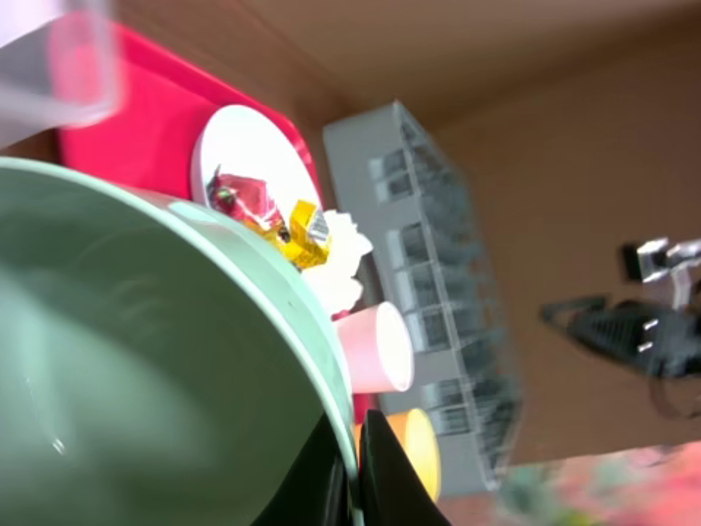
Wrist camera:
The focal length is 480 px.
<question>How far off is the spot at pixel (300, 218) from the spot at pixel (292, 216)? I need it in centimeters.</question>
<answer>Around 0.6 centimeters, point to point.</answer>
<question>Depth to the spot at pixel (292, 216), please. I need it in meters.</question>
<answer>I'd say 0.366 meters.</answer>
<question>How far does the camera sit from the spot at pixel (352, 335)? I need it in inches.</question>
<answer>Roughly 15.2 inches.</answer>
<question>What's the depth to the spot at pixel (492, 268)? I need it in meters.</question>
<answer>Depth: 1.002 meters.</answer>
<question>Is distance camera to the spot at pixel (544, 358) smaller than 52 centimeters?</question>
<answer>No.</answer>
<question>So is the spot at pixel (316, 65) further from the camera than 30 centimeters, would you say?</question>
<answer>Yes.</answer>
